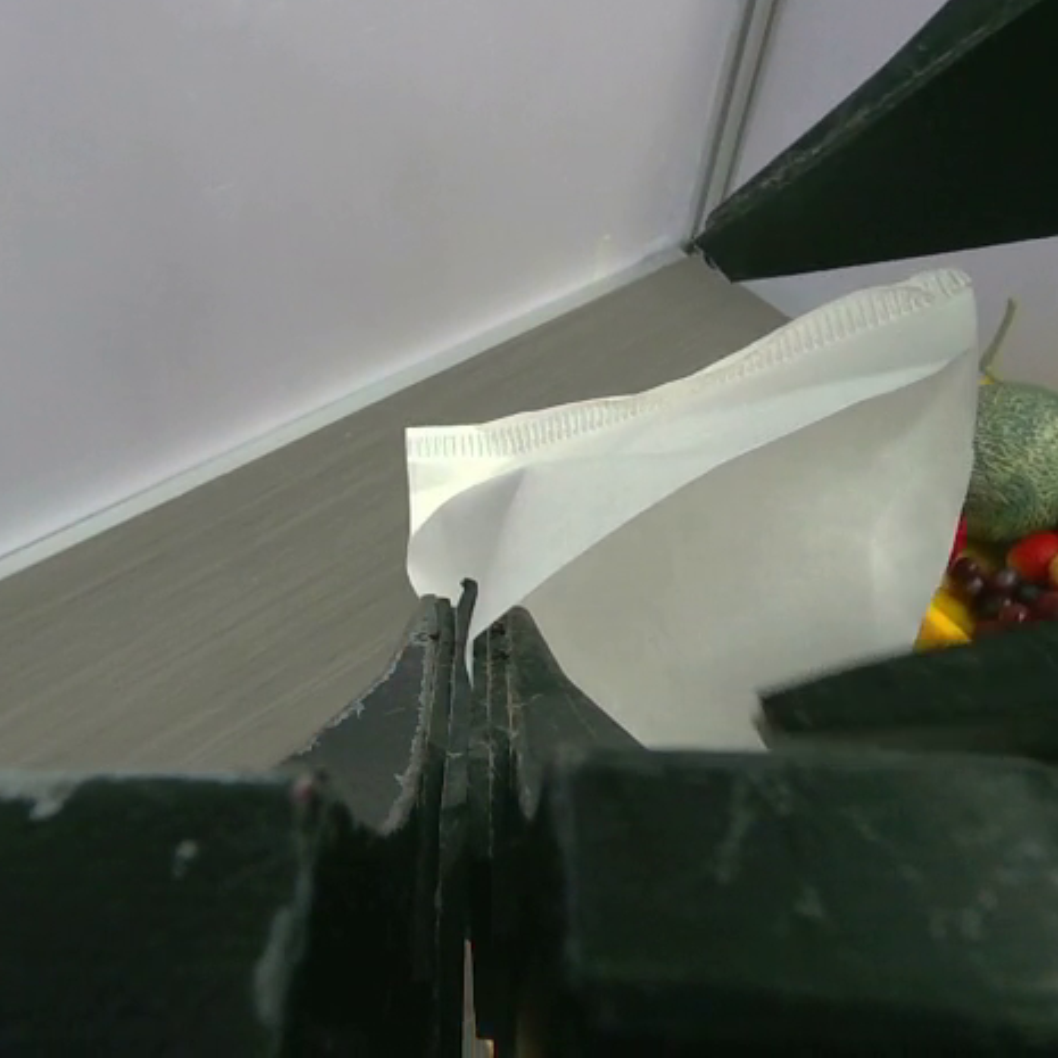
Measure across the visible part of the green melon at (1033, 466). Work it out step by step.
Real size ≈ 10.7 cm
Edge pixels: (1025, 534), (1043, 387)
Size in pixels = √((1043 - 1025)² + (534 - 387)²) = 148 px
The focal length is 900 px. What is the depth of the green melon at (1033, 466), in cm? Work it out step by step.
Depth = focal length · real size / size in pixels = 900 · 10.7 / 148 = 65.1 cm
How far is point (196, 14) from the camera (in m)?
0.519
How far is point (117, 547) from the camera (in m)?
0.671
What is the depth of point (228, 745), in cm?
57.5
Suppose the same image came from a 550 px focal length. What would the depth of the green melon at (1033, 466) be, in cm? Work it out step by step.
Depth = focal length · real size / size in pixels = 550 · 10.7 / 148 = 39.8 cm
